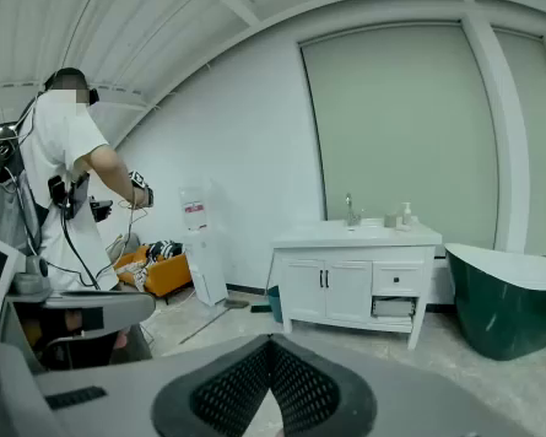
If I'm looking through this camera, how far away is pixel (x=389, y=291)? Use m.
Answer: 0.93 m
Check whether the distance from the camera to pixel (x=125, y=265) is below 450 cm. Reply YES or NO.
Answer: YES
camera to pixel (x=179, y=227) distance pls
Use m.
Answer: 2.49 m
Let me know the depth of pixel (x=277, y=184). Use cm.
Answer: 170 cm
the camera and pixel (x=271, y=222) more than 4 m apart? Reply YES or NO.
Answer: NO
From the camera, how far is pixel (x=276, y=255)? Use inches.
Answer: 49 in
